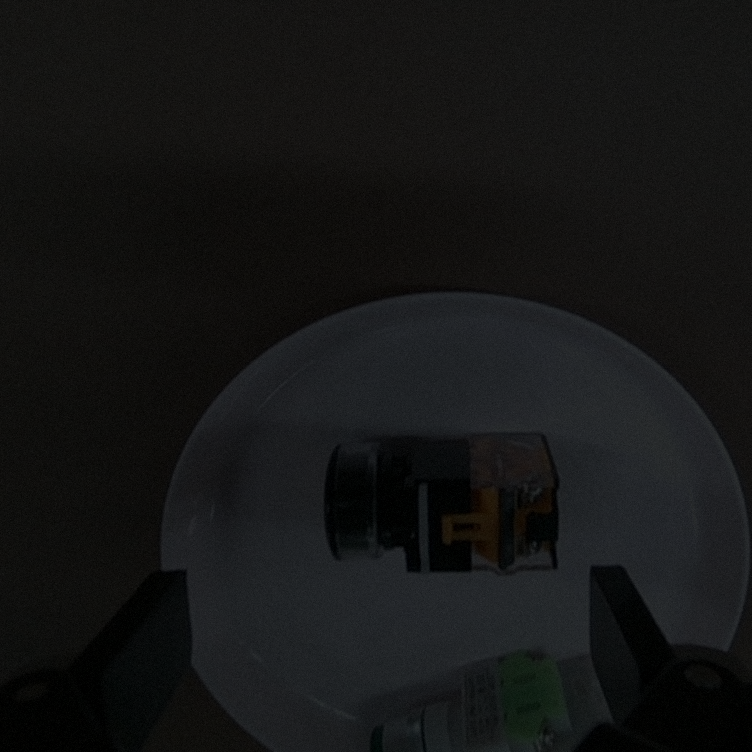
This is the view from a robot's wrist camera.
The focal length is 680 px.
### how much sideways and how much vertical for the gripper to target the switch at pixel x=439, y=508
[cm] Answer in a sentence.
It needs 1.3 cm to the right and 0.9 cm up.

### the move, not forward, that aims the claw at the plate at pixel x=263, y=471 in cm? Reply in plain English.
4.4 cm to the left and 0.8 cm up, then it's aligned.

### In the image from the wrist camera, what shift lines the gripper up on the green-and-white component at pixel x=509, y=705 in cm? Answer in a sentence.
That's 3.6 cm to the right and 6.8 cm down.

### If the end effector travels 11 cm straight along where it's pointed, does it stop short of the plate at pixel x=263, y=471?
No

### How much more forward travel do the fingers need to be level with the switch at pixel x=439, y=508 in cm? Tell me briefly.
2.5 cm forward.

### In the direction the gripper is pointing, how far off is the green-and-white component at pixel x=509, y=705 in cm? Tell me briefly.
Looks like 4.9 cm.

